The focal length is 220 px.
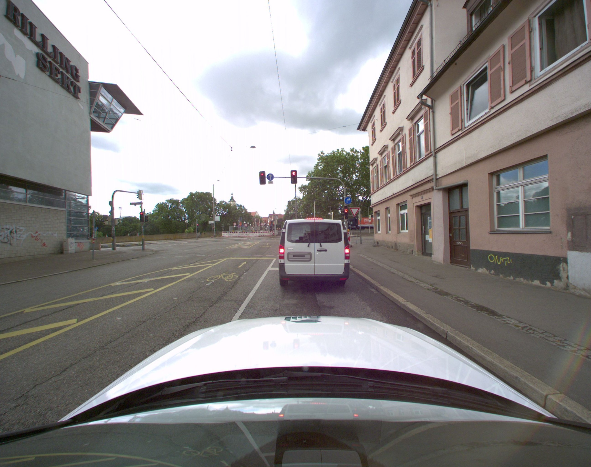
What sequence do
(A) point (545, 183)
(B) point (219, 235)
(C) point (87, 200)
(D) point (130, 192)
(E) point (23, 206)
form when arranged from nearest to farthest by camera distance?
(A) point (545, 183), (E) point (23, 206), (C) point (87, 200), (D) point (130, 192), (B) point (219, 235)

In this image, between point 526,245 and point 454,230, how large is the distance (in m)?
3.05

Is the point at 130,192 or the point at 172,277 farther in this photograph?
the point at 130,192

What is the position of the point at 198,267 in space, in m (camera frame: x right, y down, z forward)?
(-4.28, 1.47, 9.33)

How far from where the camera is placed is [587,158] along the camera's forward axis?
176 inches

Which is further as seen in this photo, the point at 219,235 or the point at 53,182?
the point at 219,235

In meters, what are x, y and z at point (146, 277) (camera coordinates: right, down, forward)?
(-5.19, 1.53, 7.51)

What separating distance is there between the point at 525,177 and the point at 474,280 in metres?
3.04

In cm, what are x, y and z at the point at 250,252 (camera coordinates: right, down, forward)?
(-327, 134, 1458)

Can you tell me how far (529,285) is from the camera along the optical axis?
544 cm

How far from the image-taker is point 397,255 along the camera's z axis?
38.5 ft

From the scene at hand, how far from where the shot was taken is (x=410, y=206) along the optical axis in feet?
39.4

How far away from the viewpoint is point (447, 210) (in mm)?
8976

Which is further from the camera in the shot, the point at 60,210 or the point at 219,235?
the point at 219,235

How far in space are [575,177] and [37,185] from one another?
1001 inches

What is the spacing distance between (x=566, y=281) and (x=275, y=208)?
37.7 m

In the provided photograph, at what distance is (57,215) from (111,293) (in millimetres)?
16874

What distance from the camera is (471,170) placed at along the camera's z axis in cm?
748

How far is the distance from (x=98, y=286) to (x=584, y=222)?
39.7ft

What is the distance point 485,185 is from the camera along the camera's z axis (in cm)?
693

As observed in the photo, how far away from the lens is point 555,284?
510 cm

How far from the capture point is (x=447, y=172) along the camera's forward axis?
28.2 ft

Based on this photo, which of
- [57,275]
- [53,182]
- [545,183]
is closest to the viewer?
[545,183]
